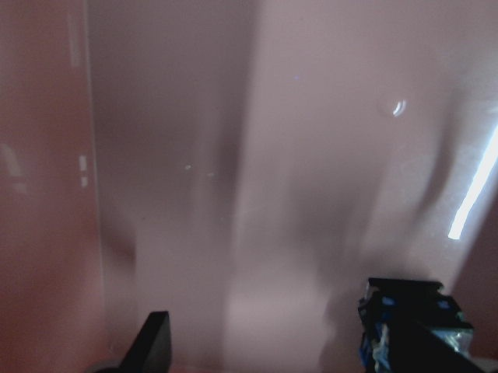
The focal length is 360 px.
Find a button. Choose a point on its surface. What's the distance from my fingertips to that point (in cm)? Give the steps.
Where the fingertips would meet: pixel (277, 317), depth ≈ 16.0 cm
Button: pixel (417, 323), depth ≈ 12.7 cm
Ahead = object depth - fingertip depth = 12.7 - 16.0 = -3.3 cm
Right of the fingertips ≈ 4.7 cm
Down from the fingertips ≈ -1.0 cm
Straight-line distance = √(ahead² + right² + down²) = √((-3.3)² + 4.7² + (-1.0)²) = 5.8 cm
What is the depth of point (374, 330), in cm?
15.1
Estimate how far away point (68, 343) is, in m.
0.152
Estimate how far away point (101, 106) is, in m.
0.136
